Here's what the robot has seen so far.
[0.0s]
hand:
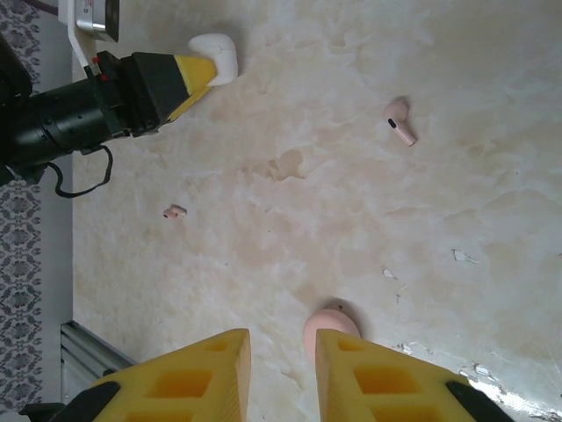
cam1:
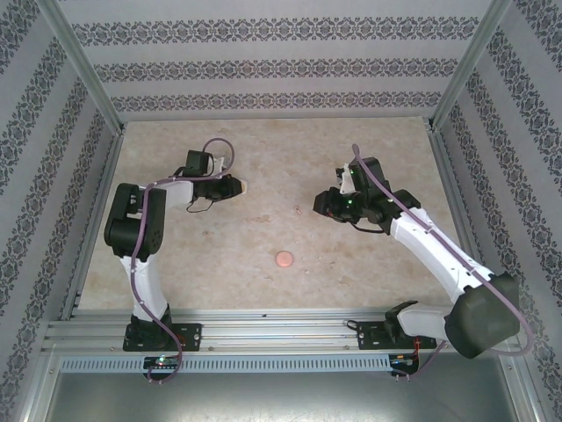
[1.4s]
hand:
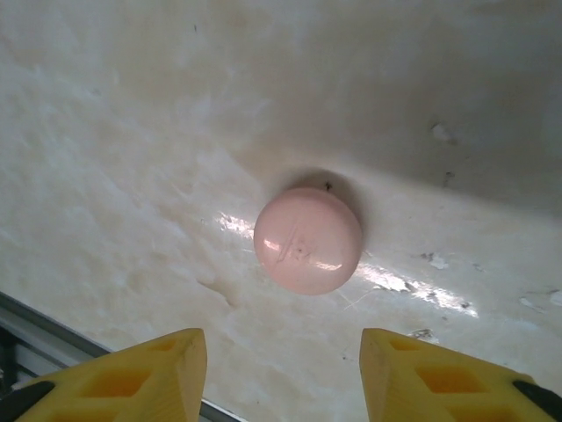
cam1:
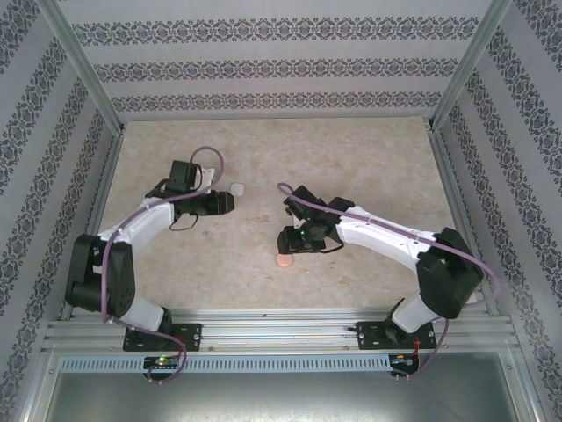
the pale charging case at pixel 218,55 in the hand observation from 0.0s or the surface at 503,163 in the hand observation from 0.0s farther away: pale charging case at pixel 218,55 in the hand observation from 0.0s
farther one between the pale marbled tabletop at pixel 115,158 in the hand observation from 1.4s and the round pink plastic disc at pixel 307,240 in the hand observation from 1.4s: pale marbled tabletop
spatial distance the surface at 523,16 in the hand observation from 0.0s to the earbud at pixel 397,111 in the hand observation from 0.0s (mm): 84
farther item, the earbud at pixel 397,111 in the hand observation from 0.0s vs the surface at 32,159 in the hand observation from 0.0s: surface at 32,159 in the hand observation from 0.0s
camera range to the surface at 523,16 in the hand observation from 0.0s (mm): 198
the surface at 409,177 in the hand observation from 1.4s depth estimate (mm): 145
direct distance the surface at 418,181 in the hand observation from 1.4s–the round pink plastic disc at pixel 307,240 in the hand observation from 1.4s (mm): 53
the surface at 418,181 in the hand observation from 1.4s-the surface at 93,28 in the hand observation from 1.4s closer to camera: surface at 418,181 in the hand observation from 1.4s
